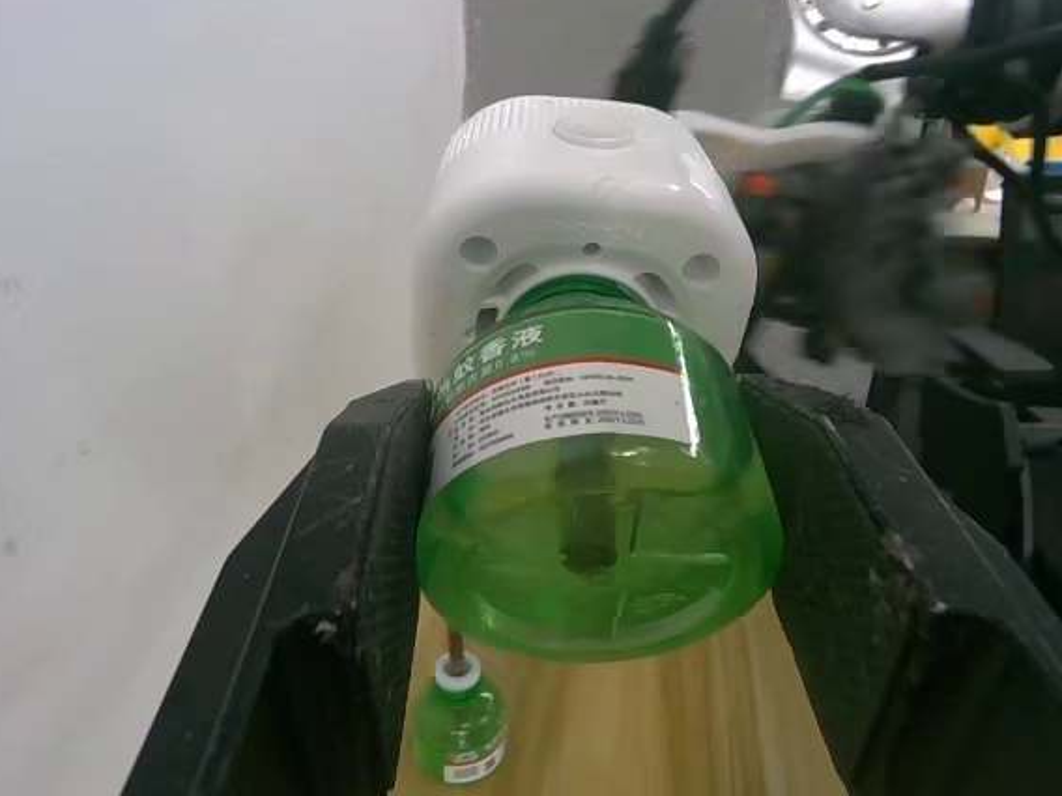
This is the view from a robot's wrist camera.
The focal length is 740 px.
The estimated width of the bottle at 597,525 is 36 mm.
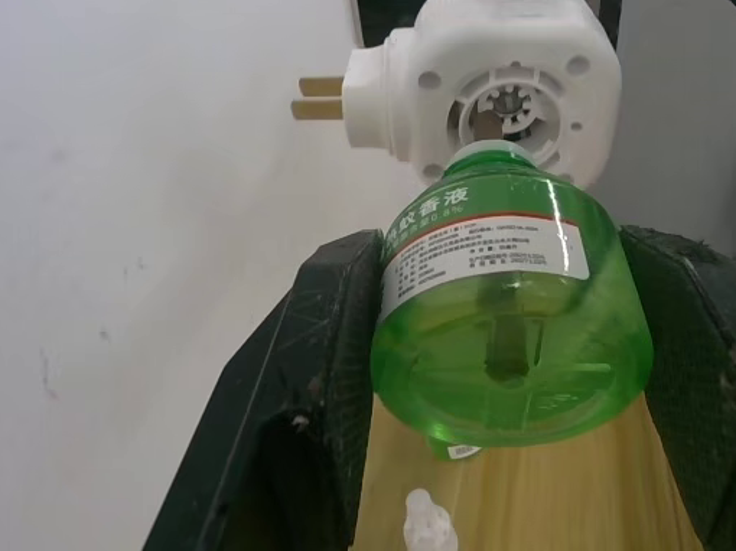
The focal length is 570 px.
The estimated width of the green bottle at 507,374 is 36 mm.
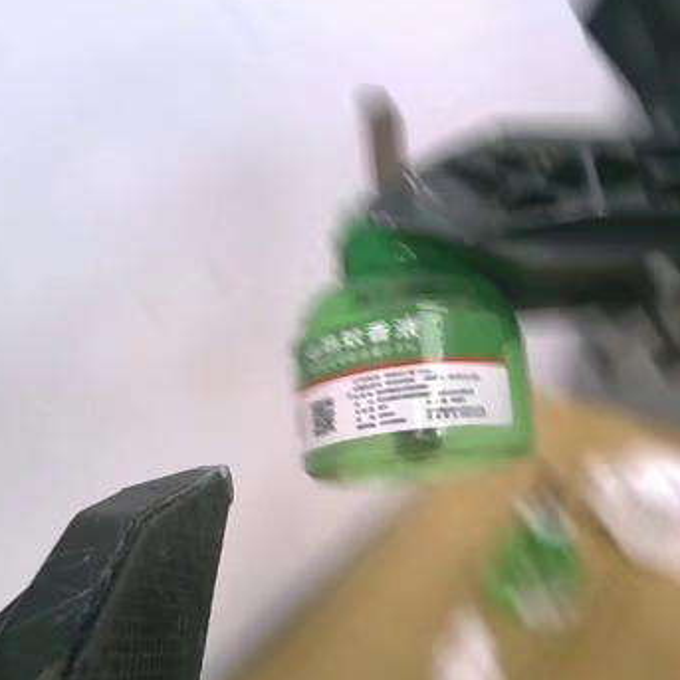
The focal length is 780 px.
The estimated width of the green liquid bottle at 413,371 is 41 mm.
